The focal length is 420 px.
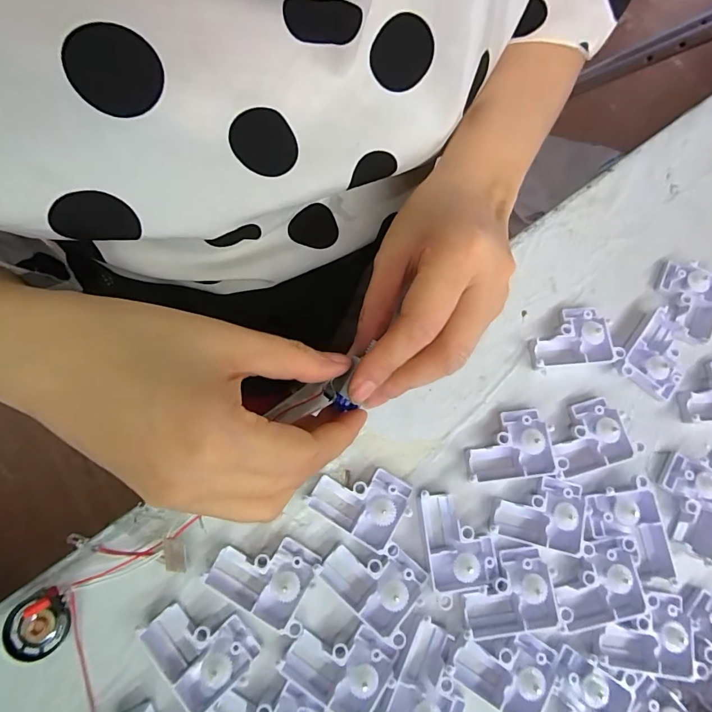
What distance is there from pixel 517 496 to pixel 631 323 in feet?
0.434

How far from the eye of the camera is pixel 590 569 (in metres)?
0.214

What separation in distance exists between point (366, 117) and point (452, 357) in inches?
5.20

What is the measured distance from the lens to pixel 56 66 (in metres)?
0.148

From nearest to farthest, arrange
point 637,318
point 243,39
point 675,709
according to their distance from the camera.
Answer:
point 243,39 → point 675,709 → point 637,318

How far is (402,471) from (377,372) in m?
0.070

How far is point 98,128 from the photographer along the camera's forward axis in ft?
0.536

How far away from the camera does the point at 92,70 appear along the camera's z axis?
0.502ft

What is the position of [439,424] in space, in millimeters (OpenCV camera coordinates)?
(47, 38, 237)

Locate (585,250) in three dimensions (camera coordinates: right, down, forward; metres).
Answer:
(0.149, -0.068, 0.275)

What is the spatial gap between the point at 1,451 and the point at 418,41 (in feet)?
3.689

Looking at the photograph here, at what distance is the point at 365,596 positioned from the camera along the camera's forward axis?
0.688 ft

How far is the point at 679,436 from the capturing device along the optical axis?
248 millimetres

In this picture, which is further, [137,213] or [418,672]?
[418,672]

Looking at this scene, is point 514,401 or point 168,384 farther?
point 514,401

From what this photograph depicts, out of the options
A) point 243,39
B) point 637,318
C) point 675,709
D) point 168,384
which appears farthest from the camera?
point 637,318

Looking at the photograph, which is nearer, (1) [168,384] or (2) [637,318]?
(1) [168,384]

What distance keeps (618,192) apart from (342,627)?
0.315 meters

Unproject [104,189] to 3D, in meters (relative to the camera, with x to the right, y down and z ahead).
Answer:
(-0.101, -0.067, 0.171)

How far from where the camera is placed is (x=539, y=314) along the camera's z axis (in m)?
0.260

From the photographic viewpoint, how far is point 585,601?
0.222 meters

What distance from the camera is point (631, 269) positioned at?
0.900 ft

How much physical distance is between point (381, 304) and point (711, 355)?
8.28 inches
